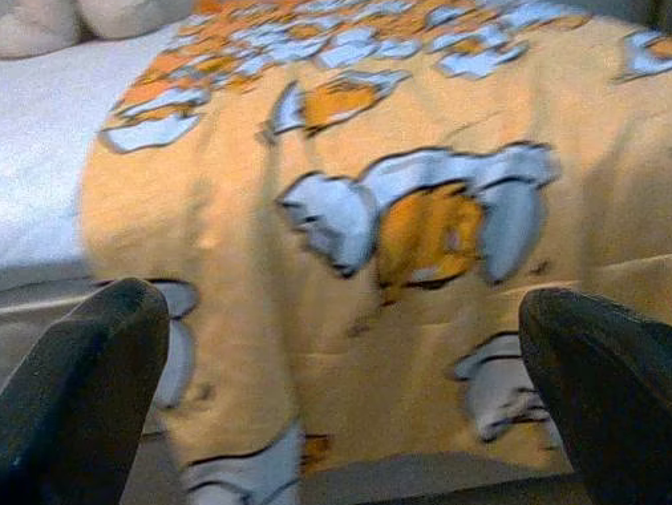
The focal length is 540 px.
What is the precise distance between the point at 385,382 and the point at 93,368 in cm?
57.9

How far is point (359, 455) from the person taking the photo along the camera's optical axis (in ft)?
2.19

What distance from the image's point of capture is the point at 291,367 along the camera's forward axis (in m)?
0.58

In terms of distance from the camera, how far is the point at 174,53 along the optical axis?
114.3 centimetres

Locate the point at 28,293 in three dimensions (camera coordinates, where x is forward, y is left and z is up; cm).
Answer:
(58.9, 34.6, -4.6)

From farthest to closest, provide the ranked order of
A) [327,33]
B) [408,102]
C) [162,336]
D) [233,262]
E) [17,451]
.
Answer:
[327,33]
[408,102]
[233,262]
[162,336]
[17,451]

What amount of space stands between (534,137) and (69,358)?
595 millimetres

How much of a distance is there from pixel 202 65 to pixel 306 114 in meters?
0.44

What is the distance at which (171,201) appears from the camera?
22.62 inches

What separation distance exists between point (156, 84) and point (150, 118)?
216mm

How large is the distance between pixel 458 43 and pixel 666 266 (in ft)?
1.48

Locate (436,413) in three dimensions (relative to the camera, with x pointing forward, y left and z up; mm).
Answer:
(649, -118, -192)

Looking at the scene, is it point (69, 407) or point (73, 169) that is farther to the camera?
point (73, 169)

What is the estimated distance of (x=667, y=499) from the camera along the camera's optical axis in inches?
2.71

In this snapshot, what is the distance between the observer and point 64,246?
581 millimetres

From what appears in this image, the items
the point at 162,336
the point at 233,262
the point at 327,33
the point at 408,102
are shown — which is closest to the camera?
the point at 162,336

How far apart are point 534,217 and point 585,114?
0.460ft

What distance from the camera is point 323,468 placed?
66.9 centimetres

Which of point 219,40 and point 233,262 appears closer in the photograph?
point 233,262

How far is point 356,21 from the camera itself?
1.18 m

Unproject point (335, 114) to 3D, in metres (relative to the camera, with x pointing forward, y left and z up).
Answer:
(0.665, 0.001, 0.167)

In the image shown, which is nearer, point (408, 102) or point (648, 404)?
point (648, 404)

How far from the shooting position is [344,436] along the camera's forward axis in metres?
0.64
